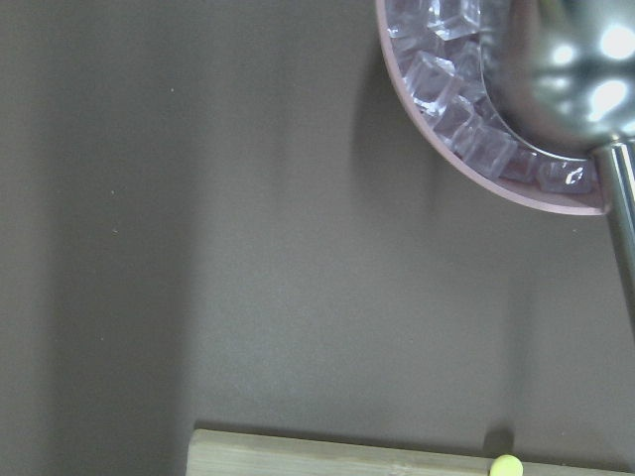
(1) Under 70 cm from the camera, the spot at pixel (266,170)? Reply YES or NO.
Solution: YES
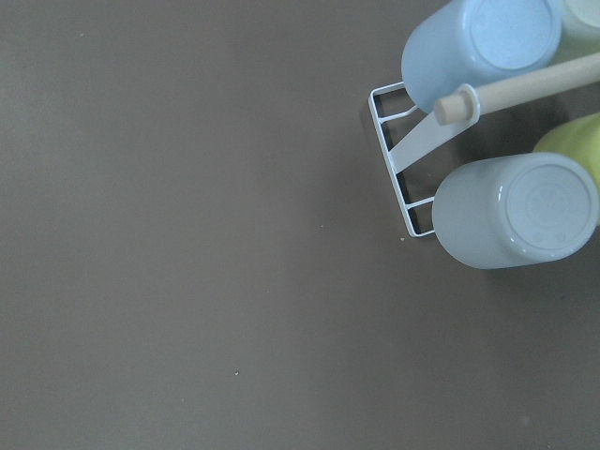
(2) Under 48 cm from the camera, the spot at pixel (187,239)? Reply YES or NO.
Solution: YES
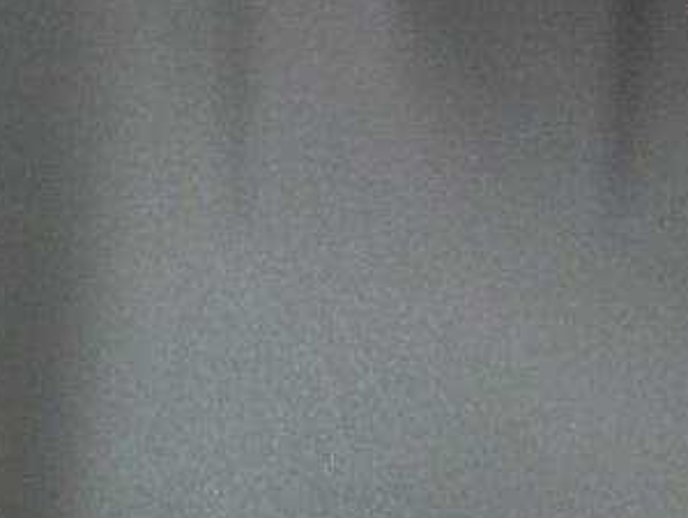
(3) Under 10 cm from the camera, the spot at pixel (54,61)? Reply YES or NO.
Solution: NO
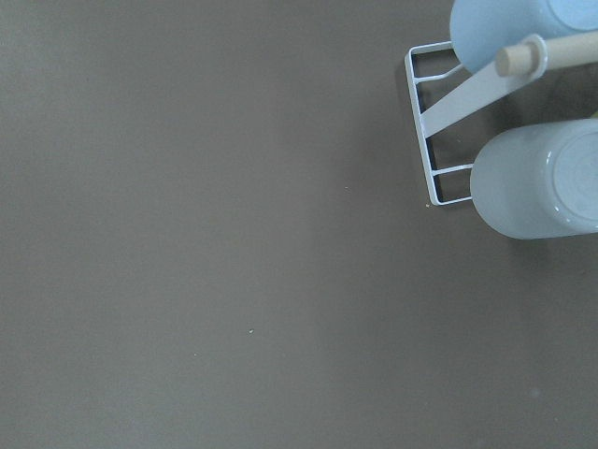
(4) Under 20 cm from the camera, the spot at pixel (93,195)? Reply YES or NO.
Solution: NO
